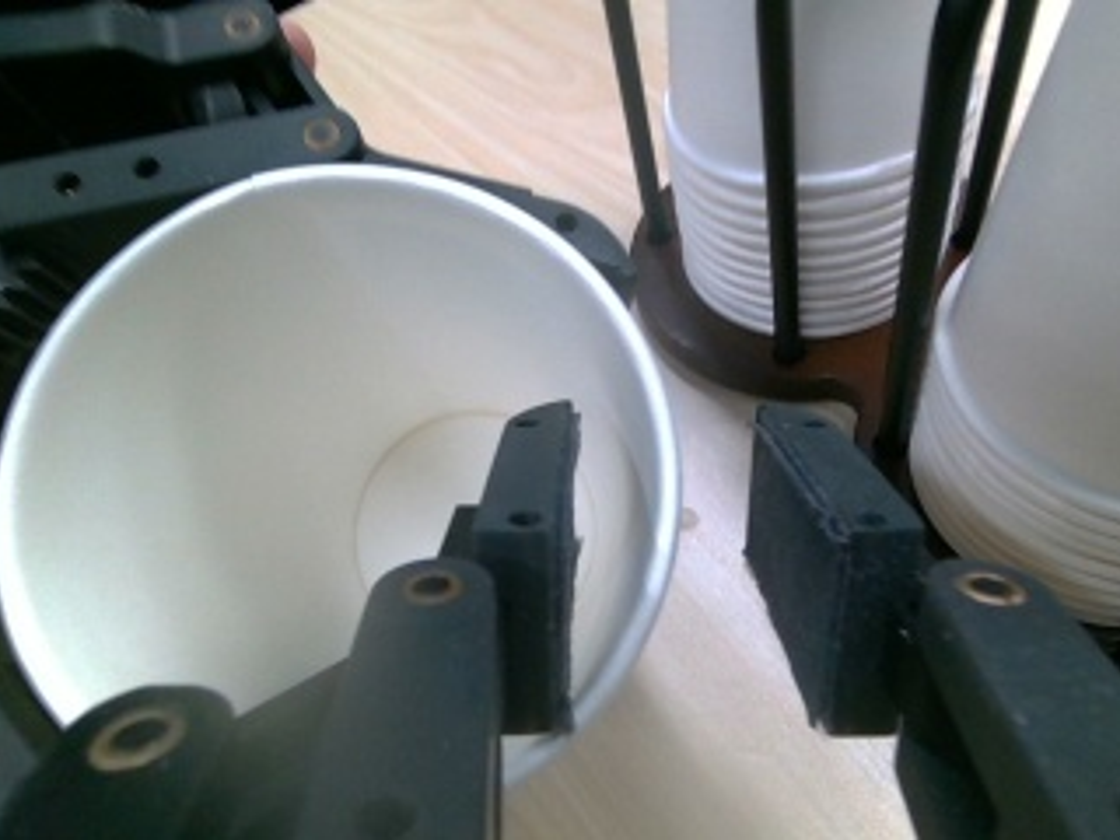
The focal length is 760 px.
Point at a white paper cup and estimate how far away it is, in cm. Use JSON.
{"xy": [285, 372], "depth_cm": 11.5}
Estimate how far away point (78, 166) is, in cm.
9.6
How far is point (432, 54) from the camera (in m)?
0.36
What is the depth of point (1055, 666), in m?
0.06
